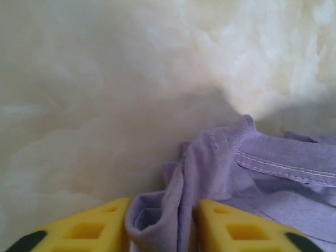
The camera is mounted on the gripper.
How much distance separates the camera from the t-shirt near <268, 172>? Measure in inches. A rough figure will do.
5 inches
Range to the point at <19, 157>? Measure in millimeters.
82 millimeters
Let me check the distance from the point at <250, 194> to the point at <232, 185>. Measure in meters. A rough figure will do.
0.01 meters
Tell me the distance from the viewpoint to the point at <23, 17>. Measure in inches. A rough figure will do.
3 inches
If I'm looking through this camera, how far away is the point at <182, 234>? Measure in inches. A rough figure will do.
3 inches
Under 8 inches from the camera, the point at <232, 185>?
yes
